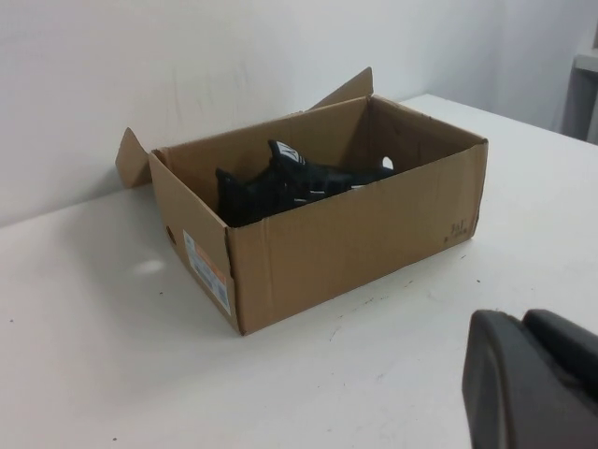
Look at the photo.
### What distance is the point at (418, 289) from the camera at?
Looking through the camera, the point at (418, 289) is about 0.610 m away.

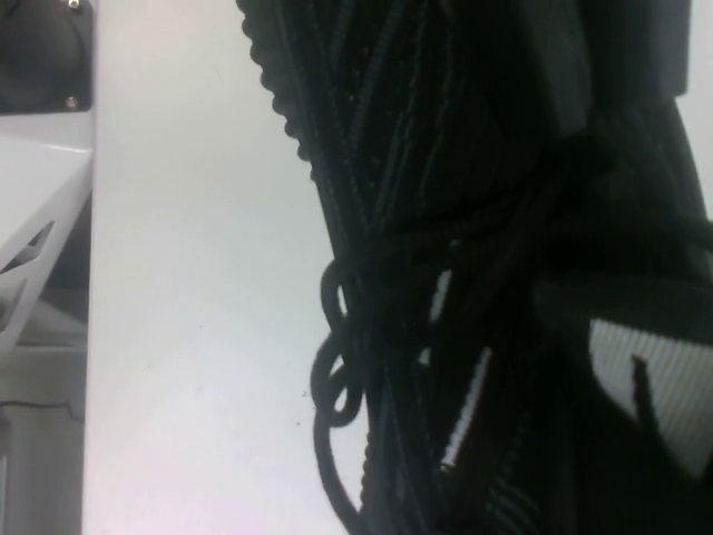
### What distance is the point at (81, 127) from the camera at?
Looking through the camera, the point at (81, 127) is about 0.416 m away.

